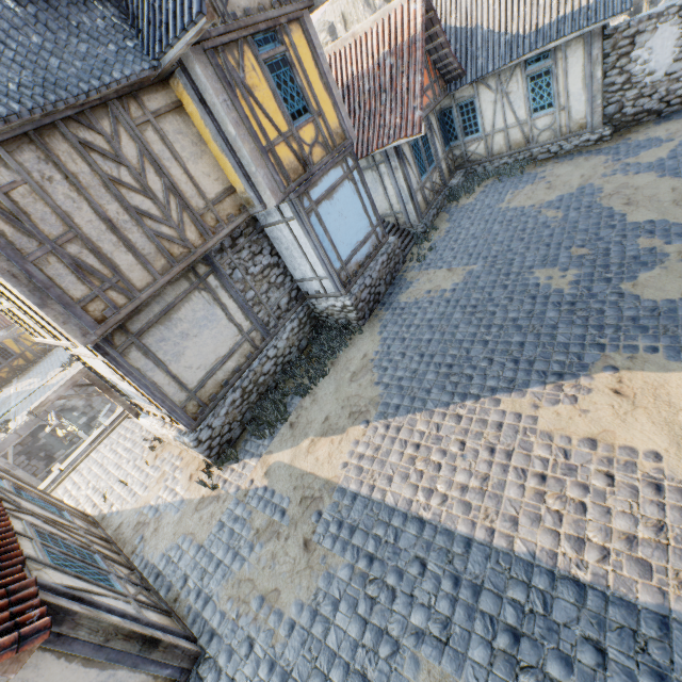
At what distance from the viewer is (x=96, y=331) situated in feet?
19.3

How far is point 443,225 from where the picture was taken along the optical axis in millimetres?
12438

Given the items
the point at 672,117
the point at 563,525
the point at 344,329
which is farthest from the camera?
the point at 672,117

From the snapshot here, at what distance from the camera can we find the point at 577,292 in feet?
24.0

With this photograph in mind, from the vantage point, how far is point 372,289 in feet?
33.3

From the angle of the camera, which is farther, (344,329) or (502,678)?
(344,329)

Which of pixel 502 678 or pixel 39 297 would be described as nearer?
pixel 502 678

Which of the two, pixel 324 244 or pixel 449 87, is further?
pixel 449 87

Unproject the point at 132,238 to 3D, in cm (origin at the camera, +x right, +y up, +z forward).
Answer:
(-386, 190, 631)

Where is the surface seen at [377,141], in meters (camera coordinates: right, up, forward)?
(1.16, 6.29, 10.74)

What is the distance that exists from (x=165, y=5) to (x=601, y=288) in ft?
31.4

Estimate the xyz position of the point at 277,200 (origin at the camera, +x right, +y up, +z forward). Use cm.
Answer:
(-144, 319, 777)

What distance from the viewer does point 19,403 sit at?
19.3 metres

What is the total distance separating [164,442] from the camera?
32.7 feet

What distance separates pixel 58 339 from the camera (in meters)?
6.41

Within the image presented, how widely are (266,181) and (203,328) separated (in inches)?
144

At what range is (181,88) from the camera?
6.68 m

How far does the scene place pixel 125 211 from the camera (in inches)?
244

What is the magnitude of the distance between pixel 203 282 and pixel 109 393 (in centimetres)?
418

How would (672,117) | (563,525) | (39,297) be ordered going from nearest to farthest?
(563,525), (39,297), (672,117)

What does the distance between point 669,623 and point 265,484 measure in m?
6.16

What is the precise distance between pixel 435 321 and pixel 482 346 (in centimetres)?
159

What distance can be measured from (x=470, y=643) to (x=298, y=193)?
8529 millimetres
